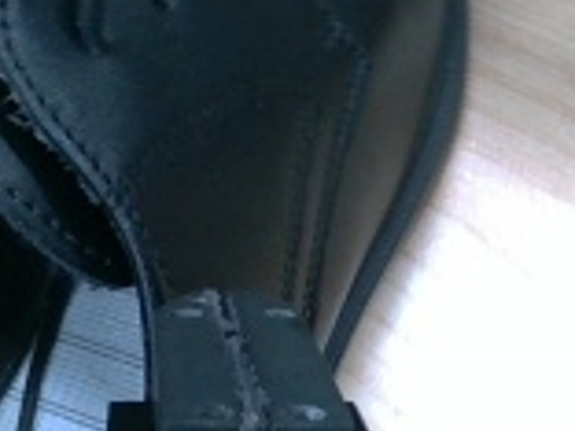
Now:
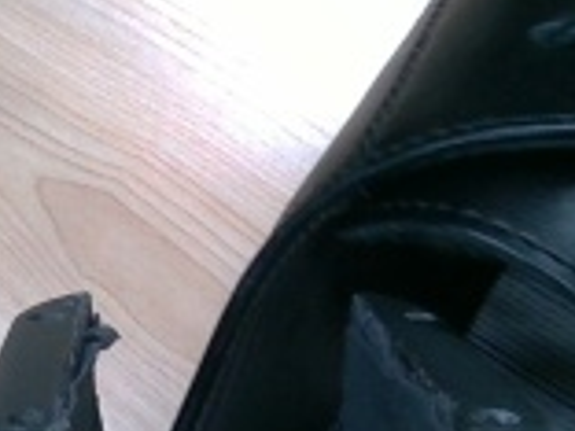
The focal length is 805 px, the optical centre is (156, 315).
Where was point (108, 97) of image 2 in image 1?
out of view
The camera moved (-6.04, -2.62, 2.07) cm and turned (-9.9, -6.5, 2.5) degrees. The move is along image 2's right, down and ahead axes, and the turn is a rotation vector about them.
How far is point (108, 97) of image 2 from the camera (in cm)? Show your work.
Same point in image 1: out of view, so can't triangulate
Estimated depth ~ 22.9 cm
